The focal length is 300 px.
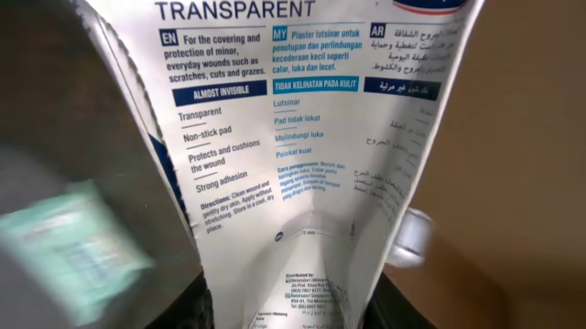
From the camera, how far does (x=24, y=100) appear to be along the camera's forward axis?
1.164 ft

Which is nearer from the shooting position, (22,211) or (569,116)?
(22,211)

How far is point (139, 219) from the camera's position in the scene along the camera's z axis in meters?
0.397

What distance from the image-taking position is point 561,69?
0.394m

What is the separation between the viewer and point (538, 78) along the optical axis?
41.1 cm

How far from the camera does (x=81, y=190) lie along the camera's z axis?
14.36 inches

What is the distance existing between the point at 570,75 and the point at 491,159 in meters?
0.209

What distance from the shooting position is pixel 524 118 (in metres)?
0.474

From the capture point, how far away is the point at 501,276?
3.425 feet

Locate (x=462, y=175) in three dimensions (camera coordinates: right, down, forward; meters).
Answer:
(0.367, 0.023, 0.641)

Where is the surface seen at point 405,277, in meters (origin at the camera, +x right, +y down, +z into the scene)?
(0.277, 0.280, 0.736)

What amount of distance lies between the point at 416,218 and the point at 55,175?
811 mm

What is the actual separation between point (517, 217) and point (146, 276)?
811mm

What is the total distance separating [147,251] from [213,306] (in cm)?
38.2

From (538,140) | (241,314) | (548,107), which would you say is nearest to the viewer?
(241,314)

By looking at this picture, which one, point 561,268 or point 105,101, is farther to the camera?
point 561,268

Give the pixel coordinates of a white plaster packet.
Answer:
(302, 137)

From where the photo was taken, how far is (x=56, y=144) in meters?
0.362
